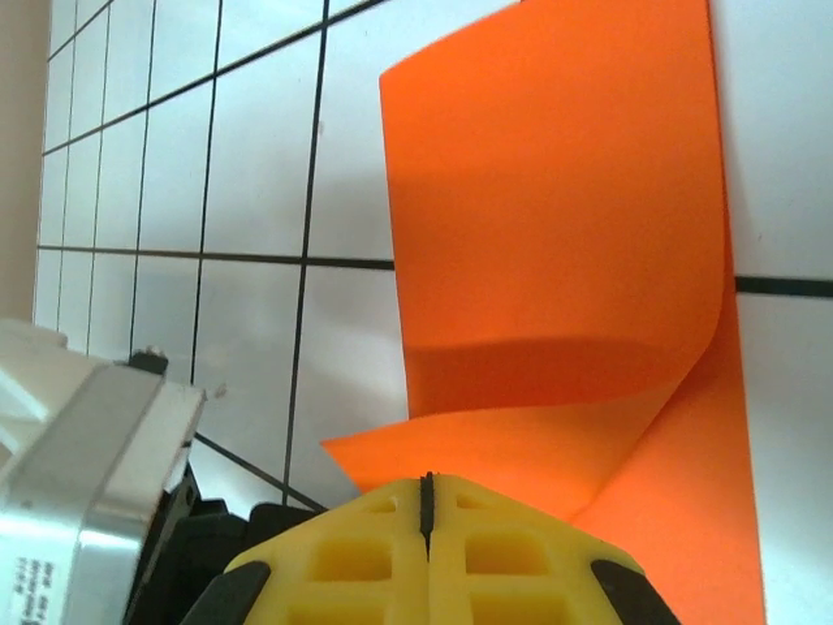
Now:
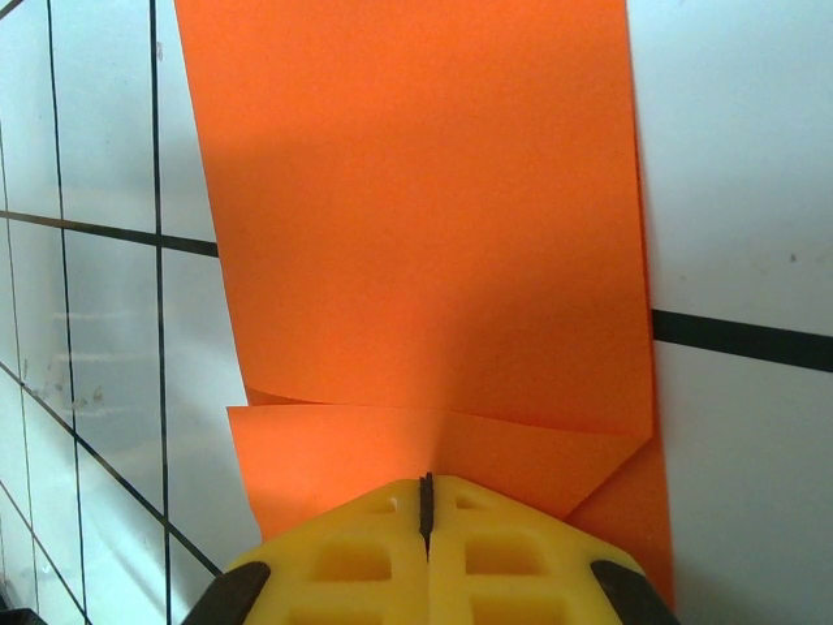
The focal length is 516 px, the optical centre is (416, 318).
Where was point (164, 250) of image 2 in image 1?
[309, 268]
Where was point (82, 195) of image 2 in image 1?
[226, 231]
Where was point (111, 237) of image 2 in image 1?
[253, 261]
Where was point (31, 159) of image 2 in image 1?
[175, 205]
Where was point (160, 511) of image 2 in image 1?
[280, 479]
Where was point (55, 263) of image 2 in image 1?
[187, 286]
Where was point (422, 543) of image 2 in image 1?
on the gripper
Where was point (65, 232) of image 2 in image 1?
[203, 261]
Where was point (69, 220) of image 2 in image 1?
[210, 252]
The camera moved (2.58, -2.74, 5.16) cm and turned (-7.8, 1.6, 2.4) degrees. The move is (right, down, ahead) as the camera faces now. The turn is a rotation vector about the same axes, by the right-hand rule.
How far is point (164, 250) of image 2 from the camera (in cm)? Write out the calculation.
Same point in image 1: (309, 268)
Lens distortion: small
Corrected for the turn = (309, 268) rotated by (7.8, -1.6, -2.4) degrees = (288, 200)
Parallax in x = 288 − 164 = 124 px
Pixels from centre = 288 − 416 = -128 px
Depth = (focal length × move right − pixels from centre × move ahead) ÷ parallax = (516 × 2.58 − (-128) × 5.16) ÷ 124 = (1331.28 − (-660.48)) ÷ 124 = 1991.76 ÷ 124 = 16.1 cm
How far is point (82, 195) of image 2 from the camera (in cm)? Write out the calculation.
Same point in image 1: (226, 231)
Lens distortion: small
Corrected for the turn = (226, 231) rotated by (7.8, -1.6, -2.4) degrees = (198, 164)
Parallax in x = 198 − 82 = 116 px
Pixels from centre = 198 − 416 = -218 px
Depth = (focal length × move right − pixels from centre × move ahead) ÷ parallax = (516 × 2.58 − (-218) × 5.16) ÷ 116 = (1331.28 − (-1124.88)) ÷ 116 = 2456.16 ÷ 116 = 21.2 cm
